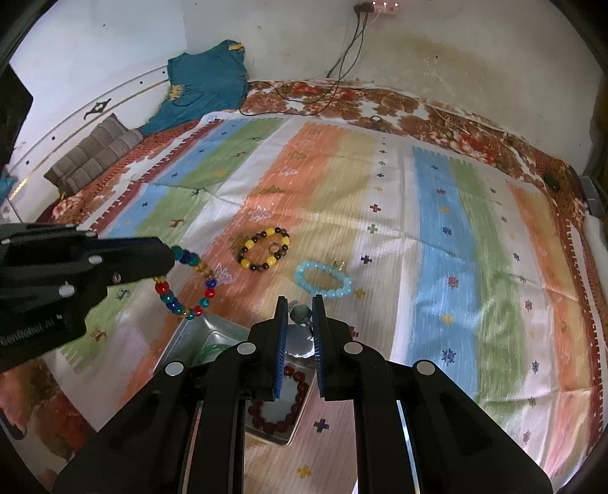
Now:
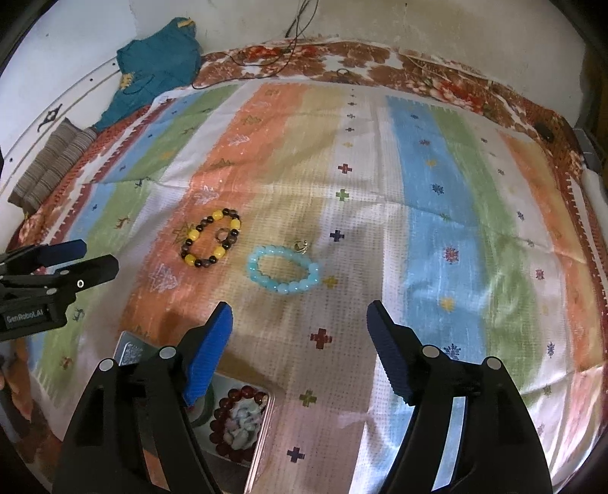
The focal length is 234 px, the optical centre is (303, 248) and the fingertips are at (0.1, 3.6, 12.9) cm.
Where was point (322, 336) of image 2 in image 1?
[351, 331]
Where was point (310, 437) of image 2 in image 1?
[335, 411]
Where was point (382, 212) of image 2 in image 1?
[402, 245]
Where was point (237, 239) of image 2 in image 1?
[287, 253]
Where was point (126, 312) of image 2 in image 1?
[179, 298]
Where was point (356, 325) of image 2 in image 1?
[377, 327]
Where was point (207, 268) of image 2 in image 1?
[260, 271]
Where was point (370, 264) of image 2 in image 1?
[390, 284]
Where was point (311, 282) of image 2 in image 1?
[345, 291]
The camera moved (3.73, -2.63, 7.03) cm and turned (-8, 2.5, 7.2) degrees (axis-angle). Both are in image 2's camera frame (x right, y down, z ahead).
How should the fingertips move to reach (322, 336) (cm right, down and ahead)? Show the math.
Same point in image 1: (351, 331)
Lens distortion: small
With the camera's turn undone = (351, 331) rotated by (8, -2.5, -7.2) degrees = (346, 290)
Parallax in y = 290 - 336 = -46 px
Pixels from centre = 290 - 248 = 42 px
Depth = (focal length * move down - pixels from centre * move ahead) / parallax = (234 * (-2.63) - 42 * 7.03) / (-46) = (-615.42 - 295.26) / (-46) = -910.68 / (-46) = 19.8 cm
Right of the camera: about 1.7 cm
Down from the camera: about 7.8 cm
Offset = (right, down, depth) - fingertips = (1.7, 7.8, 19.8) - (0.1, 3.6, 12.9) = (1.6, 4.2, 6.9) cm
Between the fingers? no
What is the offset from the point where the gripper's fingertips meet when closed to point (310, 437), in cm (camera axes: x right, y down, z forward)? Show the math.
Same point in image 1: (335, 411)
Lens distortion: too large to triangulate
Depth by eye: about 15.1 cm
Right of the camera: about 0.6 cm
Down from the camera: about 16.0 cm
Offset = (right, down, depth) - fingertips = (0.6, 16.0, 15.1) - (0.1, 3.6, 12.9) = (0.5, 12.4, 2.2) cm
Between the fingers? no
